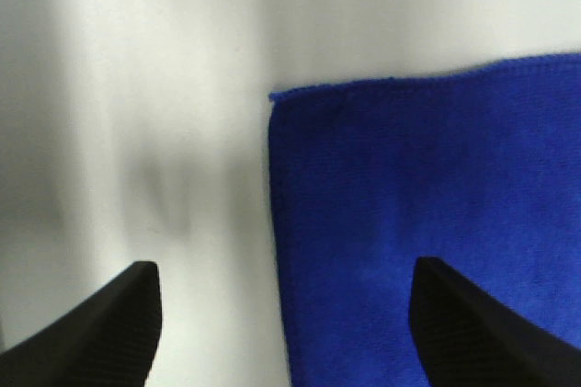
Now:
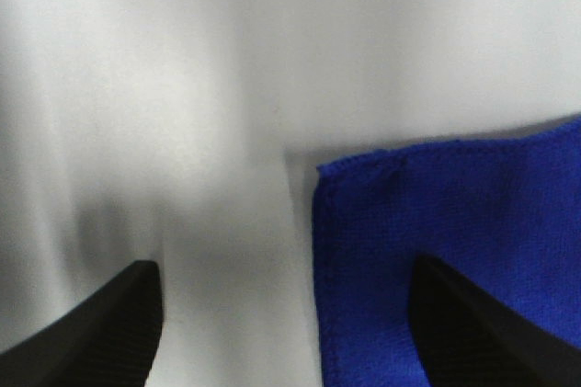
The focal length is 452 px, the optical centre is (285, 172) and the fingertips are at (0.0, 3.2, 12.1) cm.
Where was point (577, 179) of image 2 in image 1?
[499, 116]
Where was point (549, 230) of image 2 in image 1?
[474, 161]
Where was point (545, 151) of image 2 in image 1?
[468, 88]
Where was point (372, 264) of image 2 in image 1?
[321, 186]
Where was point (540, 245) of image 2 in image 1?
[466, 174]
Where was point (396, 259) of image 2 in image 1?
[342, 183]
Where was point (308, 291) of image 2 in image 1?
[266, 210]
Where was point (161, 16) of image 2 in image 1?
out of view
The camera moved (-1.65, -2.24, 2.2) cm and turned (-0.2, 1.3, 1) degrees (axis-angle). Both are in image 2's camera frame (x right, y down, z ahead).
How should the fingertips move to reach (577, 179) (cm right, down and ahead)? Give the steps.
Match in image 1: (499, 116)
Lens distortion: small
Without the rotation = (499, 116) rotated by (0.2, -1.3, -1) degrees = (486, 111)
Disparity in x = 486 - 577 = -91 px
Pixels from centre = 486 - 285 = 201 px
Depth = (focal length * move right - pixels from centre * move ahead) / disparity = (452 * (-1.65) - 201 * 2.2) / (-91) = (-745.8 - 442.2) / (-91) = -1188 / (-91) = 13.1 cm
Right of the camera = (x - centre x) * depth / focal length = (577 - 285) * 13.1 / 452 = 8.5 cm
Down from the camera = (y - centre y) * depth / focal length = (179 - 172) * 13.1 / 452 = 0.2 cm
Offset = (right, down, depth) - fingertips = (8.5, 0.2, 13.1) - (0.0, 3.2, 12.1) = (8.5, -3.0, 1.0) cm
Would closing now pinch that exact spot? no
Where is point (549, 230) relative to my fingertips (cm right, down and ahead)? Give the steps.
Match in image 1: (474, 161)
Lens distortion: small
Without the rotation = (474, 161) rotated by (0.2, -1.3, -1) degrees = (462, 156)
Disparity in x = 462 - 549 = -87 px
Pixels from centre = 462 - 285 = 177 px
Depth = (focal length * move right - pixels from centre * move ahead) / disparity = (452 * (-1.65) - 177 * 2.2) / (-87) = (-745.8 - 389.4) / (-87) = -1135.2 / (-87) = 13.0 cm
Right of the camera = (x - centre x) * depth / focal length = (549 - 285) * 13.0 / 452 = 7.6 cm
Down from the camera = (y - centre y) * depth / focal length = (230 - 172) * 13.0 / 452 = 1.7 cm
Offset = (right, down, depth) - fingertips = (7.6, 1.7, 13.0) - (0.0, 3.2, 12.1) = (7.6, -1.5, 0.9) cm
Would closing now pinch that exact spot? no
